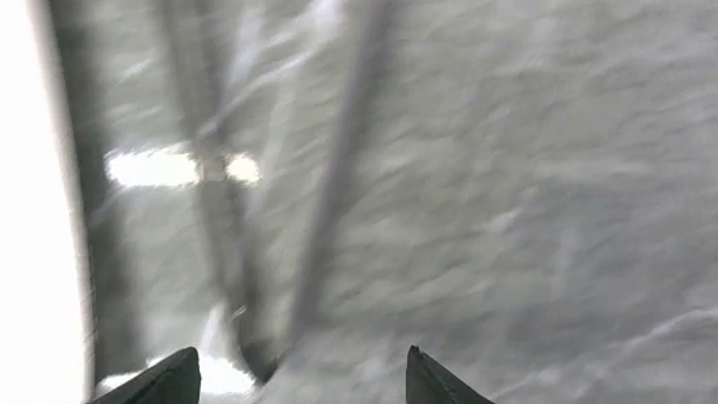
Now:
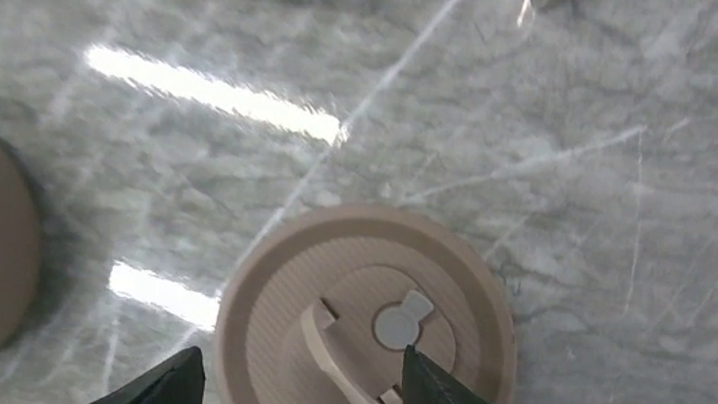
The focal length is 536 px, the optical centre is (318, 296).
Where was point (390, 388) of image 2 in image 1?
out of view
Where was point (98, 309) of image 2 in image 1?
out of view
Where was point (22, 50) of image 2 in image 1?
out of view
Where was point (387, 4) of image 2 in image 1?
hidden
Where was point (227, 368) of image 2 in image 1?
out of view
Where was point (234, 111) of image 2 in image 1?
out of view
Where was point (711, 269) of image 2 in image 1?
out of view
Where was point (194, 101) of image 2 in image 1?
out of view
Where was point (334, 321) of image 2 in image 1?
out of view
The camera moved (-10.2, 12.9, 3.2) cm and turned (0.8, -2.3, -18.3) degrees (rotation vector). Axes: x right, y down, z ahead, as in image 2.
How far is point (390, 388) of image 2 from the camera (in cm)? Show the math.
Match in image 1: out of view, so can't triangulate
Depth by eye ≈ 20.2 cm
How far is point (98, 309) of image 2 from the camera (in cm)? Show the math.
Match in image 1: out of view, so can't triangulate
Depth by eye ≈ 23.6 cm
